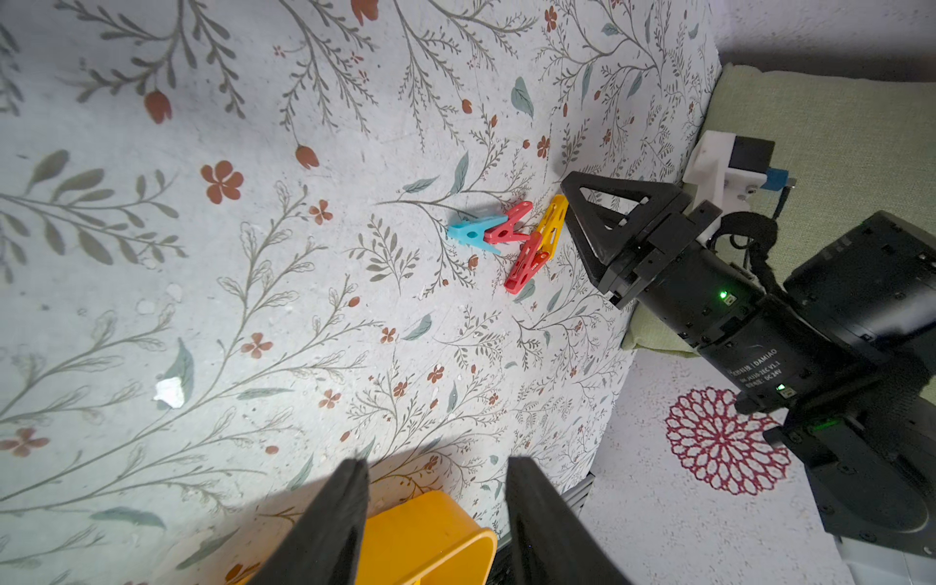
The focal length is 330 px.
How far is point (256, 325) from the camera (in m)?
0.173
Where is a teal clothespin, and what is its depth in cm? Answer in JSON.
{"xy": [466, 232], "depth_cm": 23.3}
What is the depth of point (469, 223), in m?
0.238
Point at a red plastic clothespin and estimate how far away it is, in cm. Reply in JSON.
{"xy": [531, 259], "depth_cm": 29.7}
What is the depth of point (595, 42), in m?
0.277
